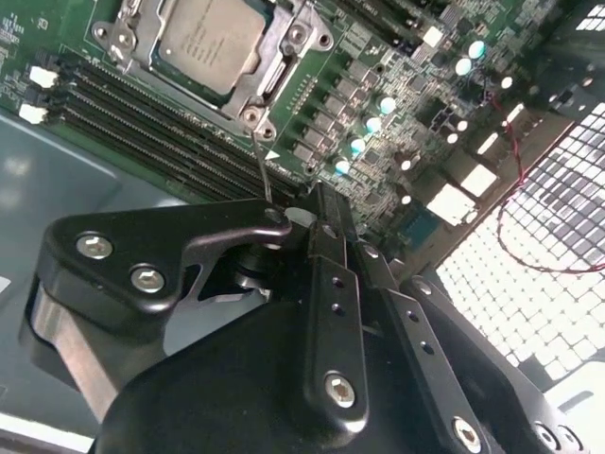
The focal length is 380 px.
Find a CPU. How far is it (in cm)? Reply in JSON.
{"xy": [214, 33], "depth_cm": 17.9}
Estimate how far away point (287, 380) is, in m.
0.068
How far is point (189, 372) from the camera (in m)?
0.062
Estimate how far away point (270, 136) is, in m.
0.212
